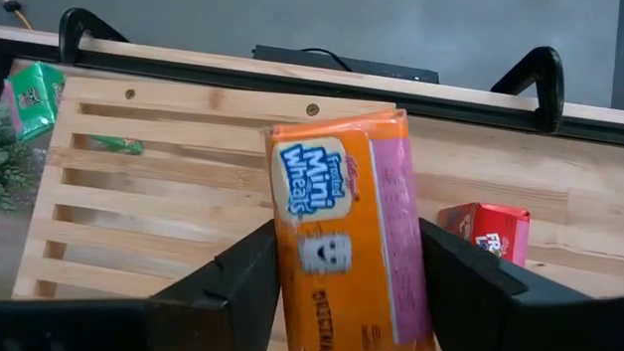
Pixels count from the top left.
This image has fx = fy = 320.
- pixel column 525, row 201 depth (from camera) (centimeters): 35.5
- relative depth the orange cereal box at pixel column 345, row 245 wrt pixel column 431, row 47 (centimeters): -119.0
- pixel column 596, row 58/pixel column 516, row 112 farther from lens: pixel column 596, row 58
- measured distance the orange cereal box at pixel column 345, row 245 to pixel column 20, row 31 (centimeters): 61.3
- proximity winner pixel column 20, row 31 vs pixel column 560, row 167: pixel column 560, row 167
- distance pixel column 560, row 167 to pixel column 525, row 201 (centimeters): 5.6
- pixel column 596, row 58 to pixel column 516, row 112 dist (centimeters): 124.2
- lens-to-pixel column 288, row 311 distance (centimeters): 8.8
